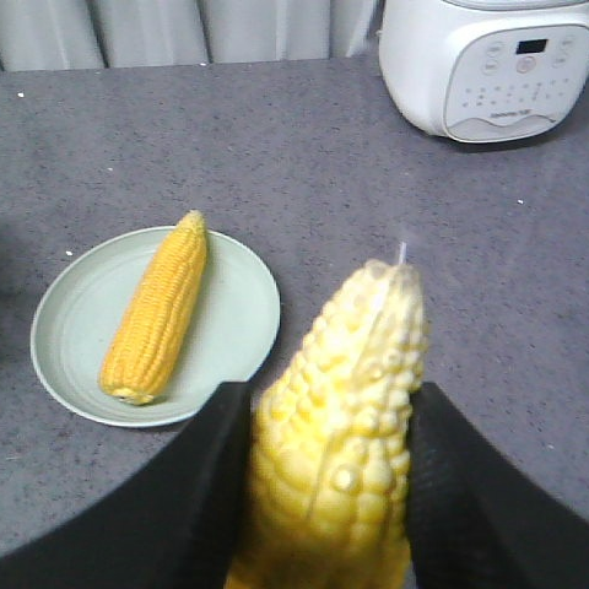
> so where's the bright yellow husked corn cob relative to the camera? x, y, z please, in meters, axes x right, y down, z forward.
[-0.135, 0.057, 0.442]
